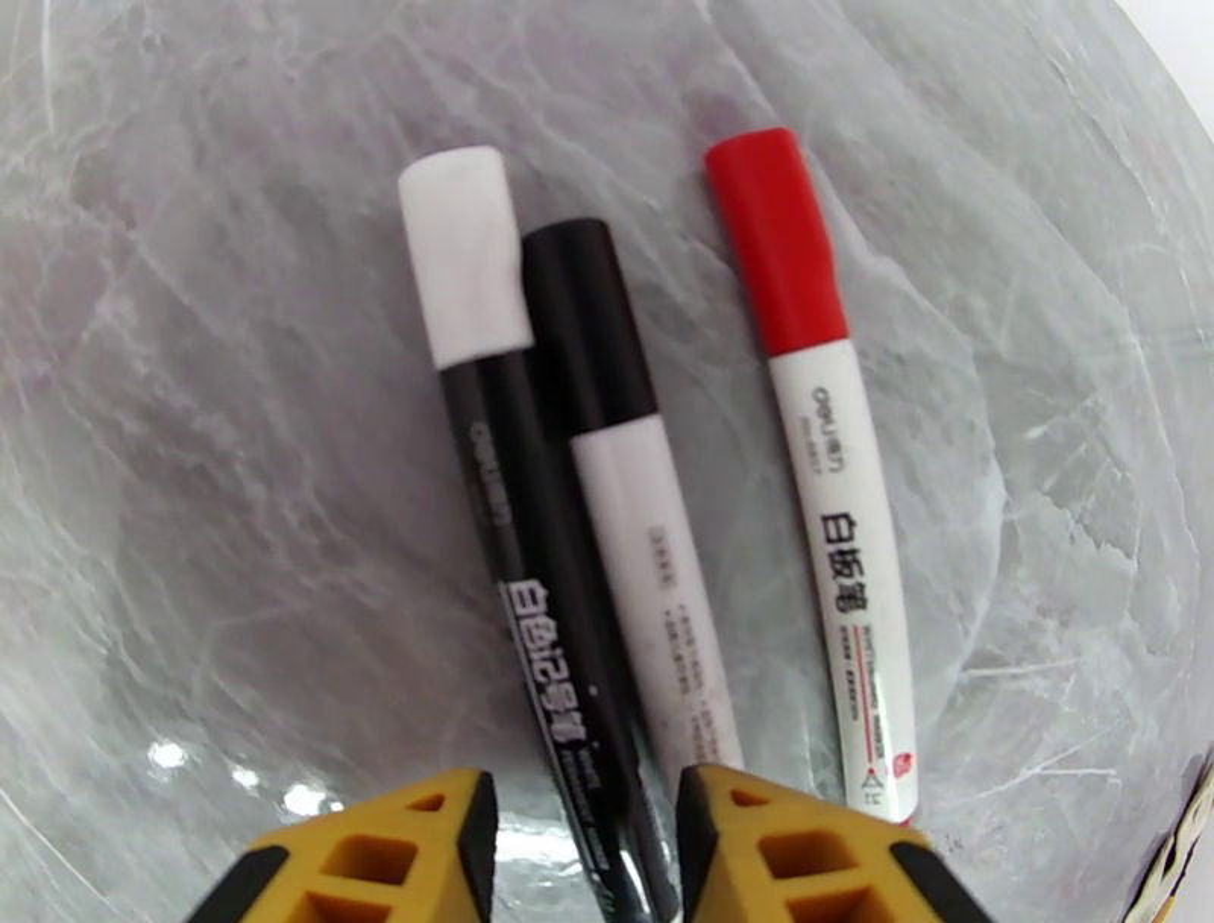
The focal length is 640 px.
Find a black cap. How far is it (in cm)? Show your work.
Pixel: (584, 327)
Opposite edges: (538, 338), (632, 312)
Size in the image = sqrt((632 - 538)^2 + (338 - 312)^2) = 98 px
Actual size: about 1.4 cm
Distance from the camera = focal length * actual size / size in the image = 640 * 1.4 / 98 = 9.1 cm
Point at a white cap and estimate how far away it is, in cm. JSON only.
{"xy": [463, 251], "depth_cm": 8.5}
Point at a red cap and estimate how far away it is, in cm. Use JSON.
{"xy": [777, 236], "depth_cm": 9.5}
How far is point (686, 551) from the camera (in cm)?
9.2
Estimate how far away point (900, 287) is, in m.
0.119
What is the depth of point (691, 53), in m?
0.105
